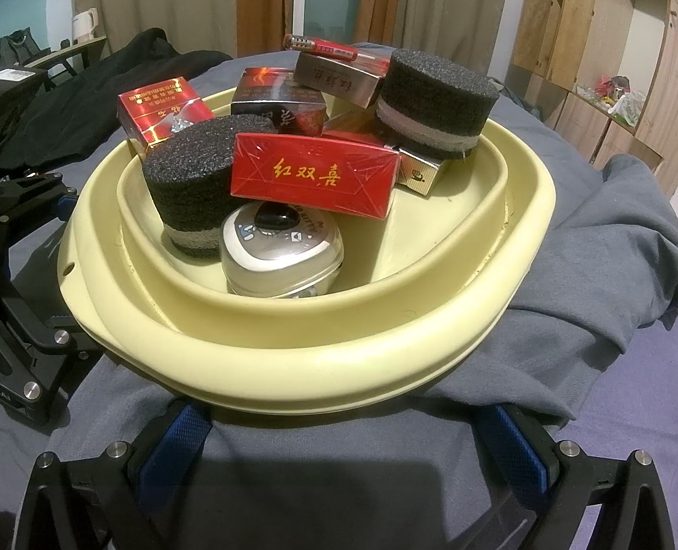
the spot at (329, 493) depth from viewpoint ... 8.1 centimetres
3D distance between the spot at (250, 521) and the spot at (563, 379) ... 13.2 centimetres
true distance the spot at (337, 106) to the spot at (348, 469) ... 22.2 centimetres
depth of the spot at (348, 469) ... 8.6 centimetres
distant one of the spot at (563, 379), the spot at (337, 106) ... The spot at (337, 106)
